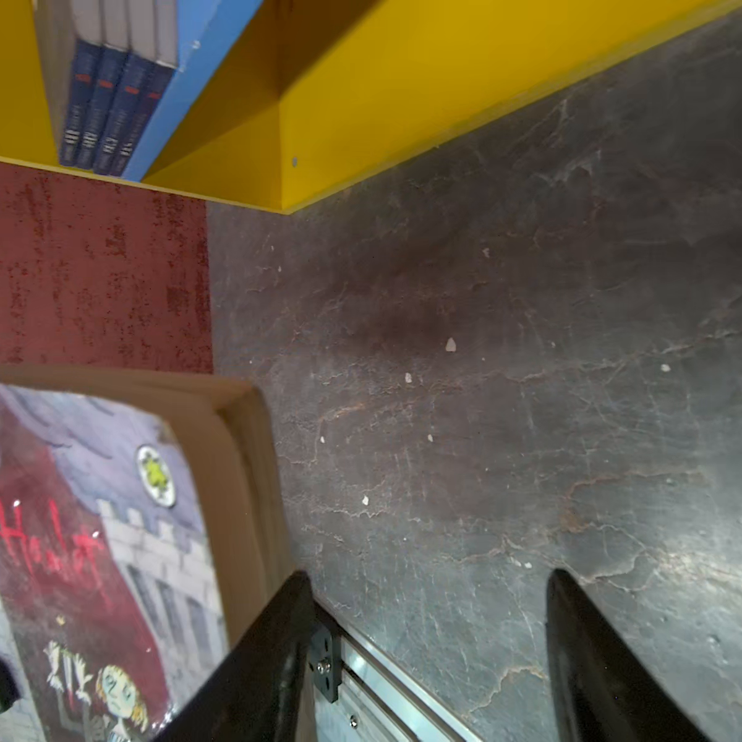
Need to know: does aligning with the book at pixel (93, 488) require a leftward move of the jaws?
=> yes
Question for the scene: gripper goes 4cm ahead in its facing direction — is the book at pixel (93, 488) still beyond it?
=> no
